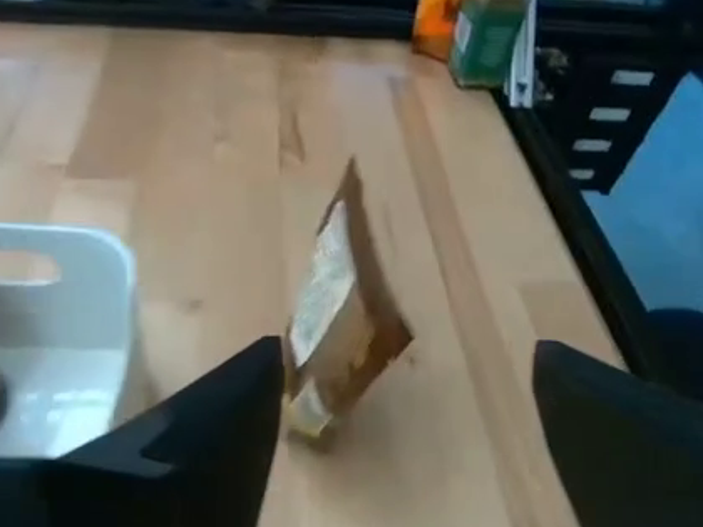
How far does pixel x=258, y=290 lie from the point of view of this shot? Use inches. 12.2
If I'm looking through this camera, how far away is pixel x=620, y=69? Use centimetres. 56.5
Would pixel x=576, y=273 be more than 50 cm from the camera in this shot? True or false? False.
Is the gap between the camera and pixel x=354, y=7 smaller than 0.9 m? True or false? True.
